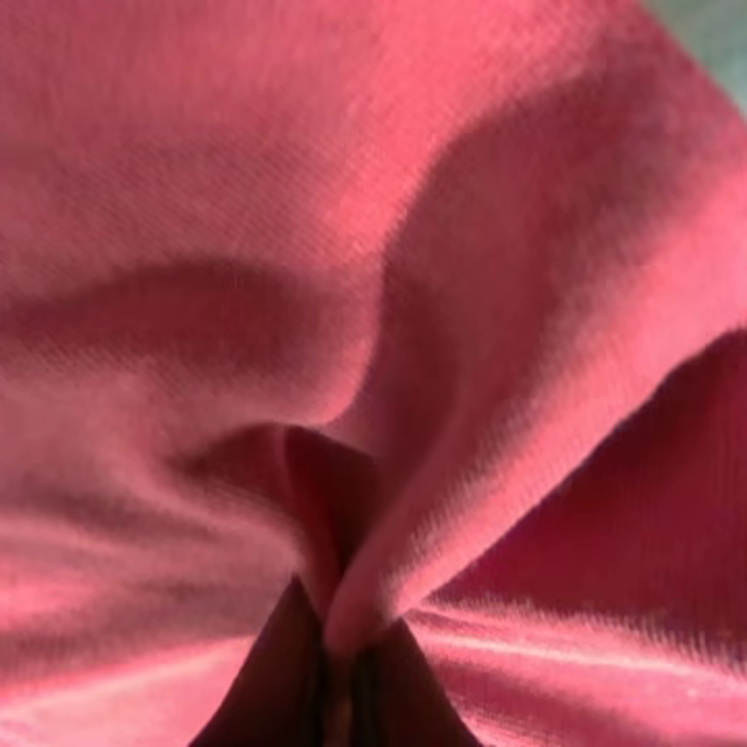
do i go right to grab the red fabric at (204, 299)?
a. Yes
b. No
b
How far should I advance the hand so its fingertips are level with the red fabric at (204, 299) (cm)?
0.8 centimeters.
